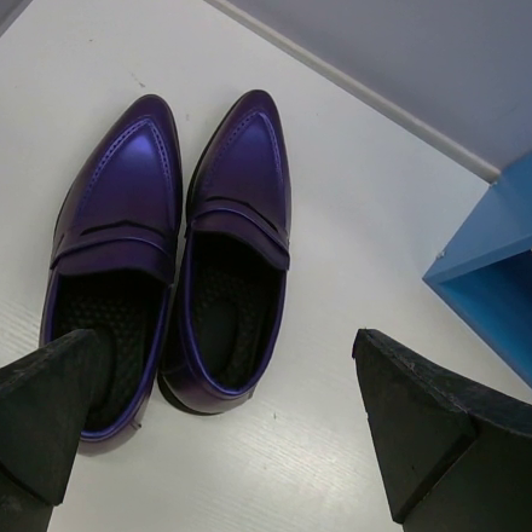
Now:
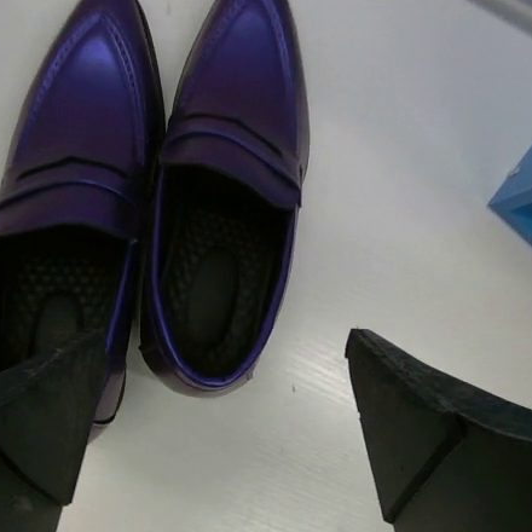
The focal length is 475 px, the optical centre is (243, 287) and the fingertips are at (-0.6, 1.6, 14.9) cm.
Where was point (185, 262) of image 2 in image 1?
[198, 308]
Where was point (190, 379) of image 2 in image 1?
[213, 388]
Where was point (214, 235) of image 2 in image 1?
[220, 288]
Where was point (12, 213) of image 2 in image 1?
[77, 259]
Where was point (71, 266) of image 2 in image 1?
[108, 306]
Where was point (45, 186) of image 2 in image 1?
[104, 241]
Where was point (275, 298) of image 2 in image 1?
[272, 336]
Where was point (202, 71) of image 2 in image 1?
[219, 166]
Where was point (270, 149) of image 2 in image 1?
[269, 225]
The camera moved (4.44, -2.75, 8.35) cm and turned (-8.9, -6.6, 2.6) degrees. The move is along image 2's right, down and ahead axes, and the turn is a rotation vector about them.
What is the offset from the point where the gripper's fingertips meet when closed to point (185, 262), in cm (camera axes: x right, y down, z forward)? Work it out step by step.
Same point in image 1: (198, 308)
Lens distortion: small
With the camera's turn undone = (198, 308) rotated by (8.9, 6.6, -2.6) degrees = (252, 235)
Parallax in x = 252 - 185 = 67 px
Pixels from centre = 252 - 243 = 9 px
Depth = (focal length × move right - pixels from centre × move ahead) / parallax = (475 × 4.44 - 9 × 8.35) / 67 = (2109 - 75.15) / 67 = 2033.85 / 67 = 30.4 cm
Right of the camera = (x - centre x) × depth / focal length = (185 - 243) × 30.4 / 475 = -3.7 cm
Down from the camera = (y - centre y) × depth / focal length = (262 - 287) × 30.4 / 475 = -1.6 cm
Offset = (right, down, depth) - fingertips = (-3.7, -1.6, 30.4) - (-0.6, 1.6, 14.9) = (-3.1, -3.2, 15.5) cm
Between the fingers? no
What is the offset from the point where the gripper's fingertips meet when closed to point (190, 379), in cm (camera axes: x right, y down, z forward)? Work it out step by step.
Same point in image 1: (213, 388)
Lens distortion: small
With the camera's turn undone = (213, 388) rotated by (8.9, 6.6, -2.6) degrees = (271, 313)
Parallax in x = 271 - 190 = 81 px
Pixels from centre = 271 - 243 = 28 px
Depth = (focal length × move right - pixels from centre × move ahead) / parallax = (475 × 4.44 - 28 × 8.35) / 81 = (2109 - 233.8) / 81 = 1875.2 / 81 = 23.2 cm
Right of the camera = (x - centre x) × depth / focal length = (190 - 243) × 23.2 / 475 = -2.6 cm
Down from the camera = (y - centre y) × depth / focal length = (379 - 287) × 23.2 / 475 = 4.5 cm
Offset = (right, down, depth) - fingertips = (-2.6, 4.5, 23.2) - (-0.6, 1.6, 14.9) = (-2.0, 2.9, 8.3) cm
Between the fingers? no
